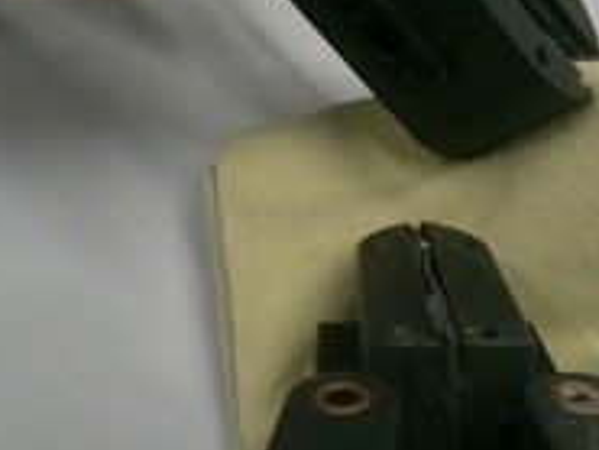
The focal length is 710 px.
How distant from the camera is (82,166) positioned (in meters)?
0.147

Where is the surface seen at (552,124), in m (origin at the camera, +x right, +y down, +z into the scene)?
(0.037, -0.015, 0.101)

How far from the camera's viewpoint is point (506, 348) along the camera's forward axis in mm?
70

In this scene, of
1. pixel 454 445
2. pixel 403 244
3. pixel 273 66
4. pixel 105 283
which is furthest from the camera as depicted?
pixel 273 66

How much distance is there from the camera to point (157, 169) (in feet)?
0.473

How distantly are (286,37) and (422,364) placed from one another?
0.105m

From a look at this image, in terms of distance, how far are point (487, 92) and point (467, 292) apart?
3.8cm

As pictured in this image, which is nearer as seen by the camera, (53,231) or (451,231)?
(451,231)

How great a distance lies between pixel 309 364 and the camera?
0.099 meters

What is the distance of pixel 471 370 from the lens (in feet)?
0.232

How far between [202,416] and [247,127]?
0.060m

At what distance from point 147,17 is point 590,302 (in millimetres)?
119

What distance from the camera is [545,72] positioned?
10.2cm

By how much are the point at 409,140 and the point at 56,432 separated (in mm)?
76

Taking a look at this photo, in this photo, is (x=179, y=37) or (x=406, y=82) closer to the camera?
(x=406, y=82)

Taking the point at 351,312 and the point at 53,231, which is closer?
the point at 351,312

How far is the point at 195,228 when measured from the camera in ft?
0.445

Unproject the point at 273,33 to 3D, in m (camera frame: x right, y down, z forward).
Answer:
(-0.005, -0.043, 0.160)

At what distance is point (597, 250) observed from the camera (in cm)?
9.4

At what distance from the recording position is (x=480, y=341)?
2.77 inches

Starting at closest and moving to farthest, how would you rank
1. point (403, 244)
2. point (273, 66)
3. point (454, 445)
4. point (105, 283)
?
point (454, 445)
point (403, 244)
point (105, 283)
point (273, 66)

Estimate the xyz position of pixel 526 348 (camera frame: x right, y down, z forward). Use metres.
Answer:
(0.023, 0.013, 0.070)

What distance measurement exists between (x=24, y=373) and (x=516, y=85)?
0.312 ft
